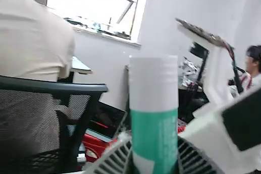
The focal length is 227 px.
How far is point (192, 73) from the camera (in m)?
2.226
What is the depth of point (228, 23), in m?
2.693
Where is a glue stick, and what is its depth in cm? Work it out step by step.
Location: (153, 139)
Endpoints: (132, 134), (176, 134)
Apparent size = 176 − 132 = 44 px
True size ≈ 2.1 cm
Distance from the camera = focal length × true size / apparent size = 227 × 2.1 / 44 = 10.8 cm
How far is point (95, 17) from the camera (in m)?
2.035
